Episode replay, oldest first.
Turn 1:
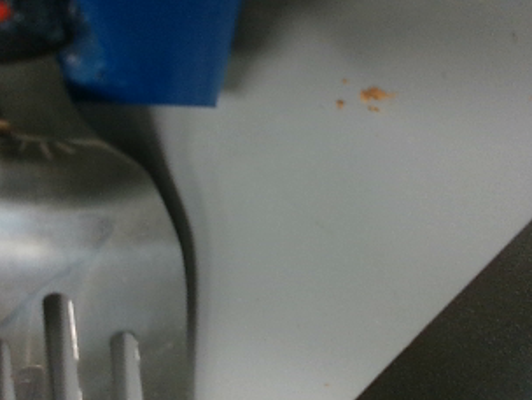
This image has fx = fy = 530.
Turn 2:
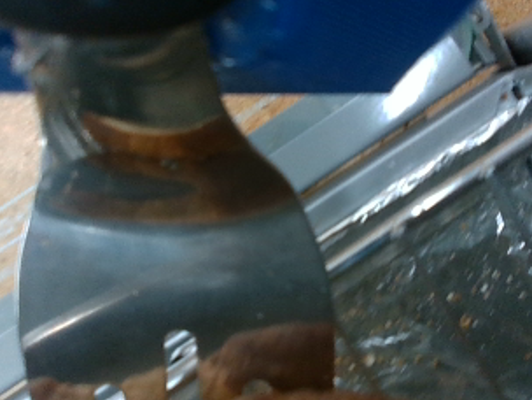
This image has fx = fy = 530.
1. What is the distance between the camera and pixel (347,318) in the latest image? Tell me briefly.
The camera is 160 mm from pixel (347,318) in the latest image.
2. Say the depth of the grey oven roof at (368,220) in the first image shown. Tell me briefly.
It's about 101 mm away.
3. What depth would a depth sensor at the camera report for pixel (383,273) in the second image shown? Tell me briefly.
Around 158 mm.
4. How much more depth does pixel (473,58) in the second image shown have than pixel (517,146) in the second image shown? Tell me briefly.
The gap is 60 mm.
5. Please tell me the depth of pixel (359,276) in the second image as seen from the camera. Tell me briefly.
About 158 mm.
